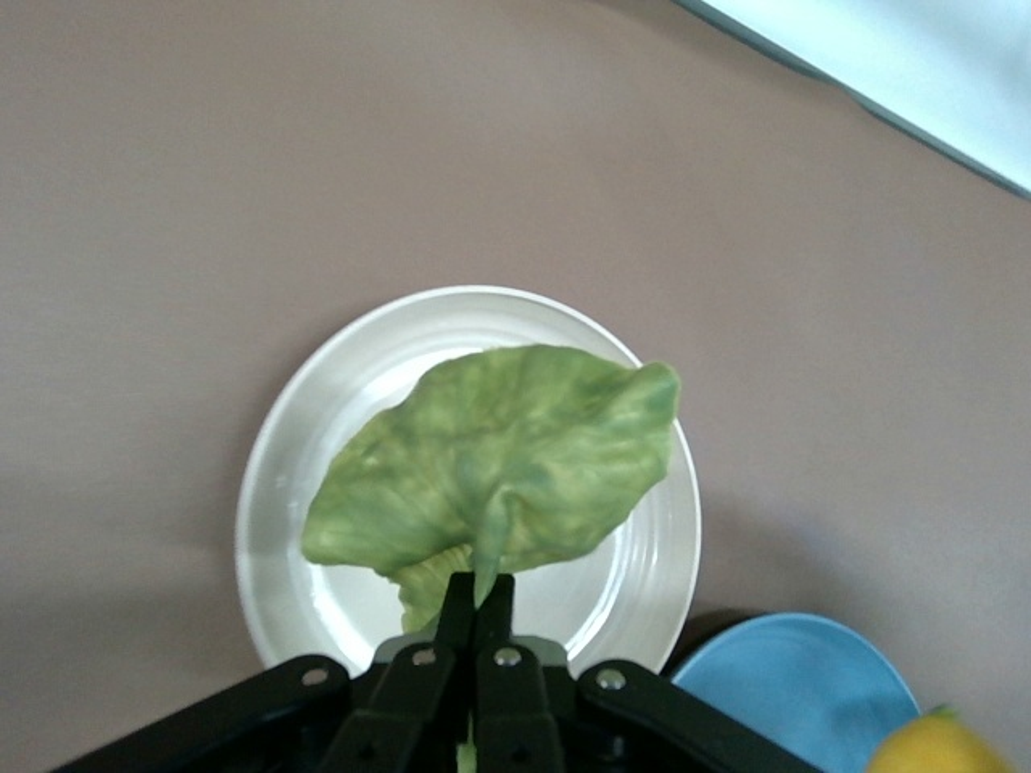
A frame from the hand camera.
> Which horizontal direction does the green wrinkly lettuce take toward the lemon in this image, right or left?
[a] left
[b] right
[b]
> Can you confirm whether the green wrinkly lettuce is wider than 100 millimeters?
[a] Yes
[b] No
[b]
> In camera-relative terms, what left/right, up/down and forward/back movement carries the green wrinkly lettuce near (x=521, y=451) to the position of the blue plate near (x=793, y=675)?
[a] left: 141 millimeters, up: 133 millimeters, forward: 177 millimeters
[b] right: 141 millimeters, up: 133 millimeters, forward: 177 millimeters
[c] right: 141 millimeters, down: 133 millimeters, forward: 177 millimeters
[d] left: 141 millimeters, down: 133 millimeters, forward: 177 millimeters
[c]
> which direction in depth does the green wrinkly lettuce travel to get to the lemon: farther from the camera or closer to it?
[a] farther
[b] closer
[a]
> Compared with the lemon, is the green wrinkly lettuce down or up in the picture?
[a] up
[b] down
[a]
